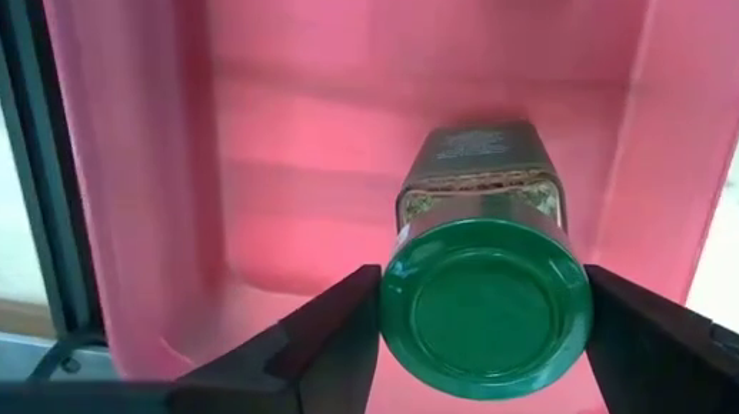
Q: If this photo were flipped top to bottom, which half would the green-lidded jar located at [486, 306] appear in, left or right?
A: right
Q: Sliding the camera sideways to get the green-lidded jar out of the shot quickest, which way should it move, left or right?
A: left
